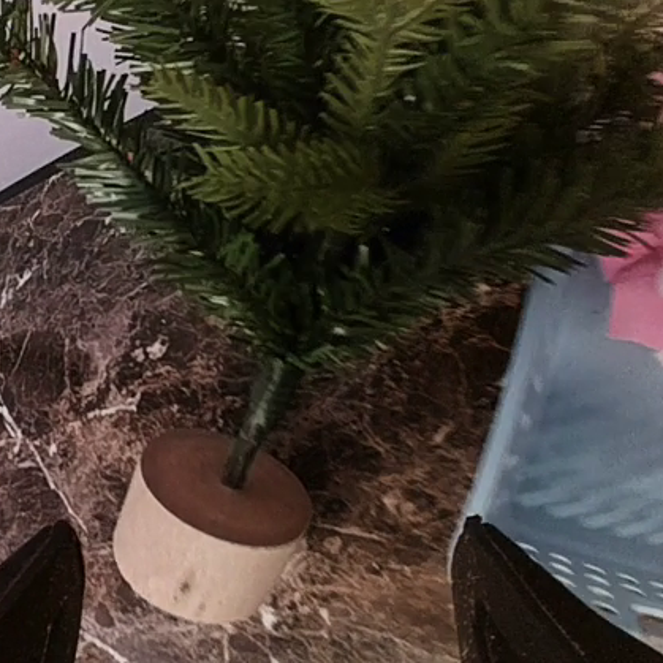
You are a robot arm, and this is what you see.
(1) Is the tree at pixel x=358, y=109 to the gripper's left or to its right?
Solution: right
(2) Would the hand remain short of the tree at pixel x=358, y=109 following a 2.4 inches forward move along its axis?
Solution: yes
(3) vertical distance from gripper axis to the tree at pixel x=358, y=109 (end-effector frame)? No need to be exact. Write numbers in words.
Solution: three inches up
